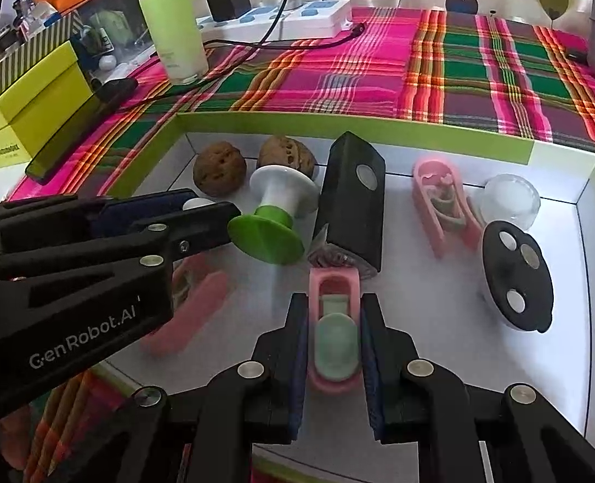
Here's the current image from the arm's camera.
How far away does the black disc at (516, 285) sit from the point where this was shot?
About 101 millimeters.
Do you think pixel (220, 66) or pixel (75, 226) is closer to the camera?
Pixel (75, 226).
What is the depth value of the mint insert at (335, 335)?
About 105 millimeters.
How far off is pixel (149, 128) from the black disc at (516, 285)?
About 292 millimeters.
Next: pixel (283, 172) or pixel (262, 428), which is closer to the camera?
Pixel (262, 428).
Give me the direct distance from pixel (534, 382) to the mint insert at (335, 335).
About 79 millimeters.
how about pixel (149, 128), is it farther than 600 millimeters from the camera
No.
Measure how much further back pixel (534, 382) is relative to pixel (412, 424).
About 31 millimeters.
